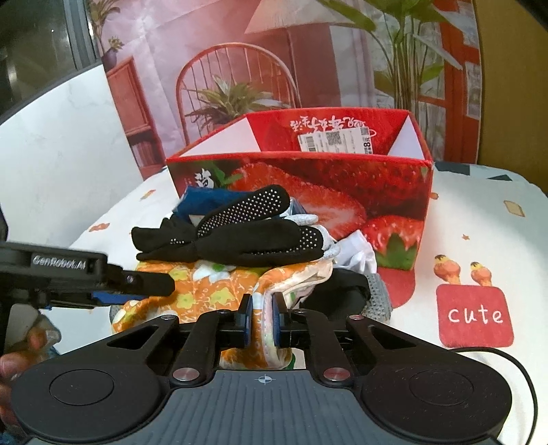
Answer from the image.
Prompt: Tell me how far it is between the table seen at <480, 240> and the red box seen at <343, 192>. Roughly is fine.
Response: approximately 225 millimeters

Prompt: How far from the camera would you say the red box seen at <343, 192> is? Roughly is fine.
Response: approximately 231 millimeters

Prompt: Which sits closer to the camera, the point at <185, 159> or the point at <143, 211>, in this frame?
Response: the point at <185, 159>

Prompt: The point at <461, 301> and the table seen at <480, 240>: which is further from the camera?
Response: the table seen at <480, 240>

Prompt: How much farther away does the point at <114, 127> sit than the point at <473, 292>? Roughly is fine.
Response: approximately 784 millimeters

